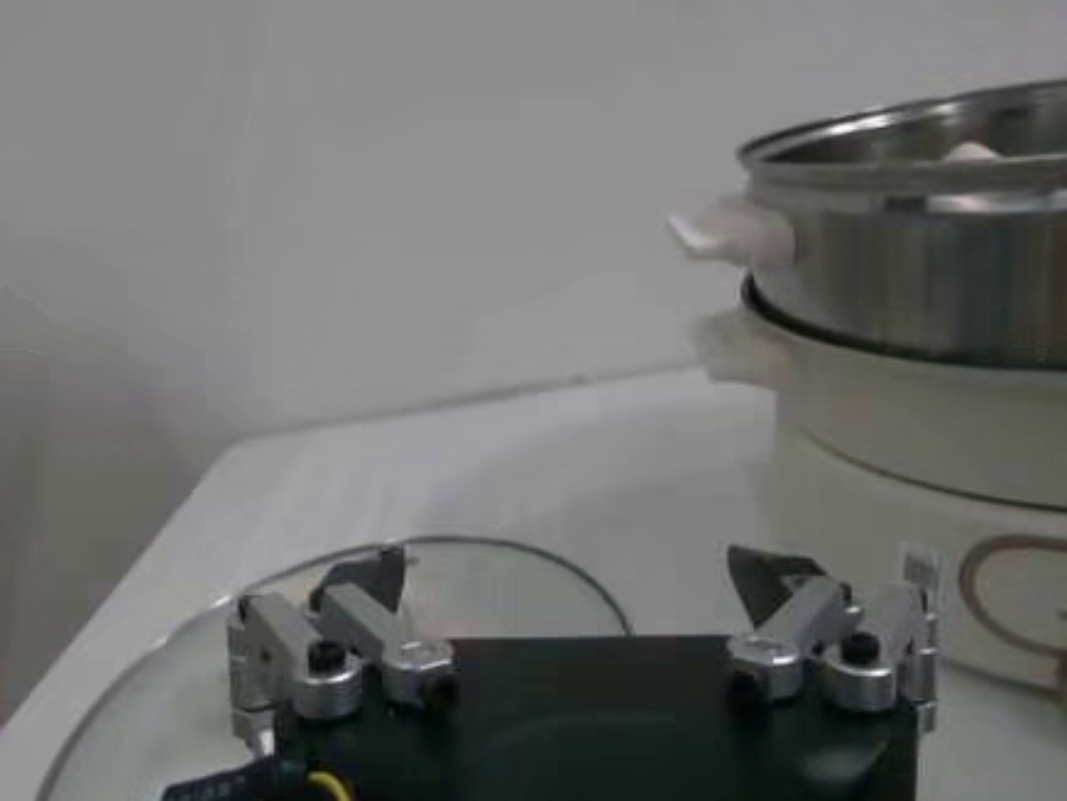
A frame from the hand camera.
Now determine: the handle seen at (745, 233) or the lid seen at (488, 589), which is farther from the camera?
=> the lid
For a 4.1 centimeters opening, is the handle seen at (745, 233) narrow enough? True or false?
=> false
